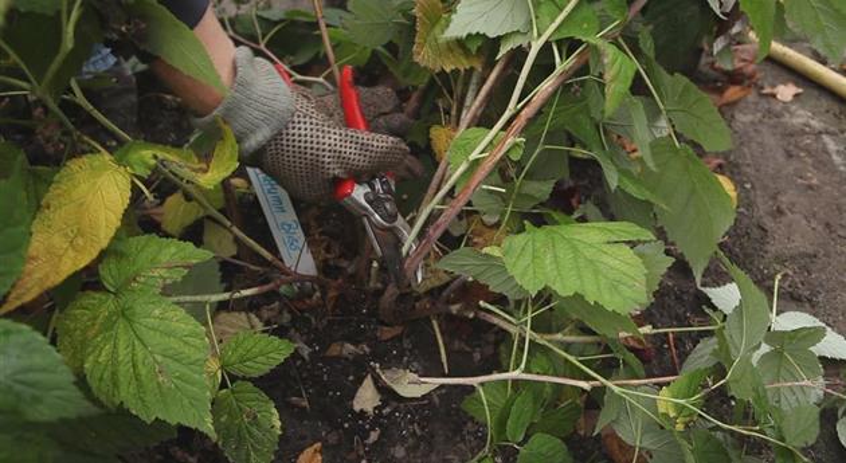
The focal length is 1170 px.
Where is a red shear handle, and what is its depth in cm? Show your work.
Pixel: (351, 122)
Edge pixels: (343, 199), (351, 66)
Size in the image = sqrt((351 - 343)^2 + (199 - 66)^2) = 133 px
Actual size ≈ 12.8 cm
Depth = focal length * actual size / size in the image = 1170 * 12.8 / 133 = 112.6 cm
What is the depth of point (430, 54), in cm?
103.8
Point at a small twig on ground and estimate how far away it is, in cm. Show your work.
Pixel: (540, 380)
Edge pixels: (419, 377), (677, 377)
Size in the image = 677 - 419 = 258 px
Actual size ≈ 21.3 cm
Depth = focal length * actual size / size in the image = 1170 * 21.3 / 258 = 96.6 cm
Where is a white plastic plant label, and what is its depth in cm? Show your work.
Pixel: (282, 223)
Edge pixels: (255, 168), (308, 274)
Size in the image = sqrt((308 - 255)^2 + (274 - 168)^2) = 119 px
Actual size ≈ 11.4 cm
Depth = focal length * actual size / size in the image = 1170 * 11.4 / 119 = 112.1 cm
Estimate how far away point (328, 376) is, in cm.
109.4
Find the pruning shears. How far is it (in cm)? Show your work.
Pixel: (371, 192)
Edge pixels: (341, 69), (400, 283)
Size in the image = sqrt((400 - 341)^2 + (283 - 69)^2) = 222 px
Actual size ≈ 19.9 cm
Depth = focal length * actual size / size in the image = 1170 * 19.9 / 222 = 104.9 cm
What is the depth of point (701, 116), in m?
1.030
